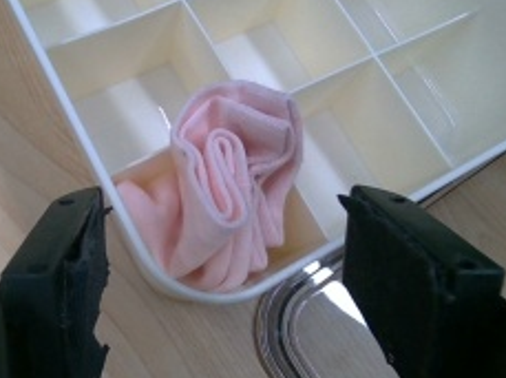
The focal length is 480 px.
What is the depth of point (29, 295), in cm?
6.8
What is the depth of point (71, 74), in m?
0.21
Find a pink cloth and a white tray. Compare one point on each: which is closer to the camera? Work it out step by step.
Pink cloth: at (206, 211), depth ≈ 15.6 cm
White tray: at (405, 21), depth ≈ 25.8 cm
Comparison: 15.6 < 25.8
Answer: pink cloth
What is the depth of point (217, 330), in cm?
21.0
